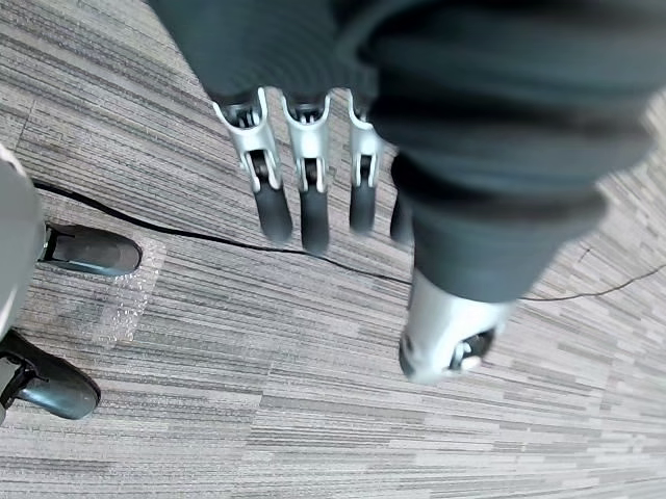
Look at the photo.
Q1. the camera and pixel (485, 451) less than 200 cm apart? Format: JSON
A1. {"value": true}

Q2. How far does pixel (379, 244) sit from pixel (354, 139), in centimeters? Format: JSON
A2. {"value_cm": 63.7}

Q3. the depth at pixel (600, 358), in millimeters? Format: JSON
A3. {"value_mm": 1402}

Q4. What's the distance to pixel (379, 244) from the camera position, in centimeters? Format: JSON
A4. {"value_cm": 76.3}

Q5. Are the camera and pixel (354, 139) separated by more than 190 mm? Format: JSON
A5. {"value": false}

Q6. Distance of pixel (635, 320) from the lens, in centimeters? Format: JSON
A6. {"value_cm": 155.5}

